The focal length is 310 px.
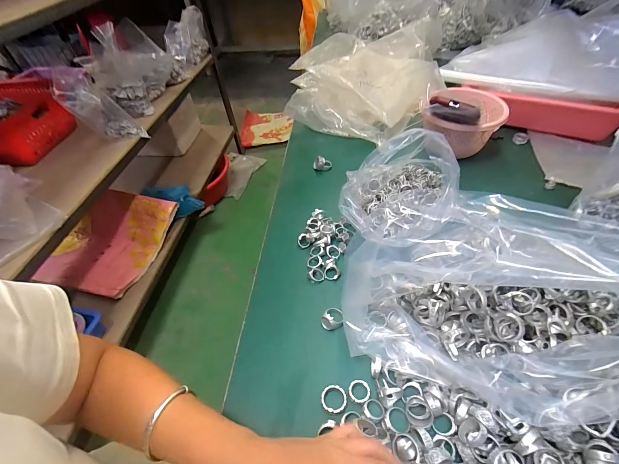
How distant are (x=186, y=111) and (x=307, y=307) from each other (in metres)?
1.51

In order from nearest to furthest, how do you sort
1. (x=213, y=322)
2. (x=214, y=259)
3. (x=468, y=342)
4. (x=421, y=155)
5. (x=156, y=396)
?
(x=156, y=396), (x=468, y=342), (x=421, y=155), (x=213, y=322), (x=214, y=259)

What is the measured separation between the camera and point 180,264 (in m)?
1.36

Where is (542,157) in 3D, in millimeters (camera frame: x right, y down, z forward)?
(430, -138, 572)

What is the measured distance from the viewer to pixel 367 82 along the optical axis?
678 mm

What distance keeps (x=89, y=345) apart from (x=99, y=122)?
2.819 ft

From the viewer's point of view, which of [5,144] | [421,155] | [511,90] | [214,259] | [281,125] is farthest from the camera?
[281,125]

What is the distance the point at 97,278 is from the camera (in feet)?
3.52

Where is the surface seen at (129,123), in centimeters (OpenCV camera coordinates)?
(-58.3, -35.1, 100.0)

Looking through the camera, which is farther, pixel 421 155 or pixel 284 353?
pixel 421 155

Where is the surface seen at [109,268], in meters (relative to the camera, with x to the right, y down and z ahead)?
(-0.710, 0.131, 1.097)

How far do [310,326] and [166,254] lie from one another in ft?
3.08

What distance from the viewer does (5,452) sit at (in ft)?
0.52

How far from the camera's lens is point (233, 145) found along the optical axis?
1854 millimetres

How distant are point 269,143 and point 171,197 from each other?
86.7 cm

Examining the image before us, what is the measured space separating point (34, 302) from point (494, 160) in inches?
27.66

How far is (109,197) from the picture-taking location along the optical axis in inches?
48.16

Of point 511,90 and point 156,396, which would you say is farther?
point 511,90

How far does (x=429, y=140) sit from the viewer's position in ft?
1.26

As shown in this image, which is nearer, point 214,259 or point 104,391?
point 104,391

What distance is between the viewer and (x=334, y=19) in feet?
3.56

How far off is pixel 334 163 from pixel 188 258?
1.00 m

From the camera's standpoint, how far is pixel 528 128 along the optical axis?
61.6 centimetres
